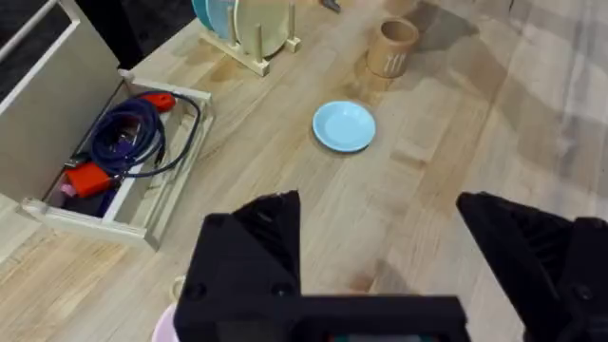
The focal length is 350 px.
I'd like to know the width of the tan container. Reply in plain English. The width across the tan container works out to 4.9cm.
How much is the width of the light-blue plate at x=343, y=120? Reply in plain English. To fit around the light-blue plate at x=343, y=120, the fingers should spread 7.8cm.
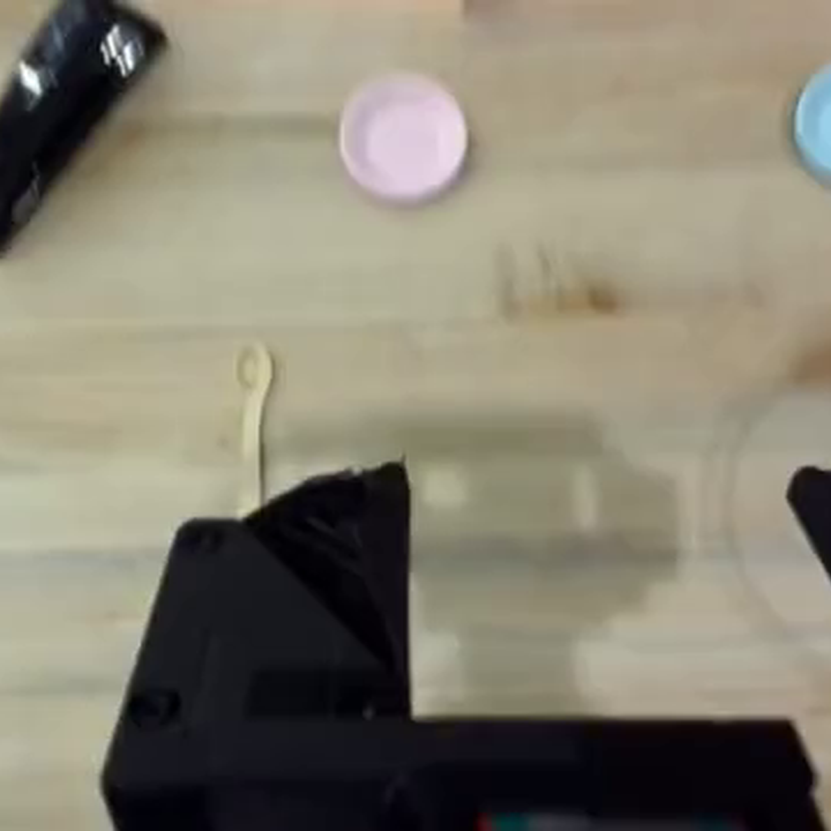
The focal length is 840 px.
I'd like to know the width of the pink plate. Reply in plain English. The width across the pink plate works out to 7.9cm.
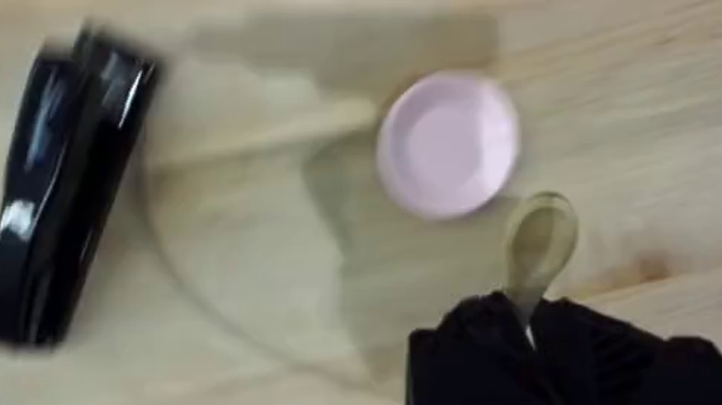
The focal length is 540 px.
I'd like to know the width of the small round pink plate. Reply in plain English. The width across the small round pink plate works out to 8.2cm.
